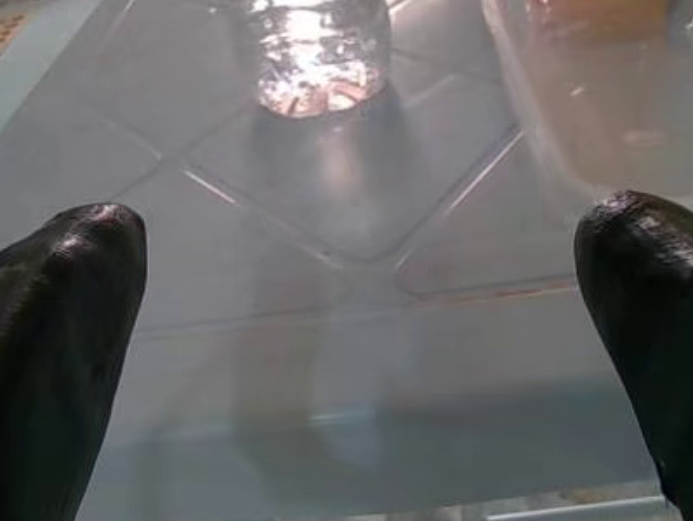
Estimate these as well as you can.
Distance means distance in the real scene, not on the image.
The estimated distance from the point at (143, 464) to the point at (499, 360) is 90 mm.
The point at (32, 393) is at a depth of 67 mm.
Straight-line distance, the point at (240, 254) to the point at (169, 169): 68 mm.
Between the point at (143, 464) and the point at (136, 87), the one that comes first in depth is the point at (143, 464).
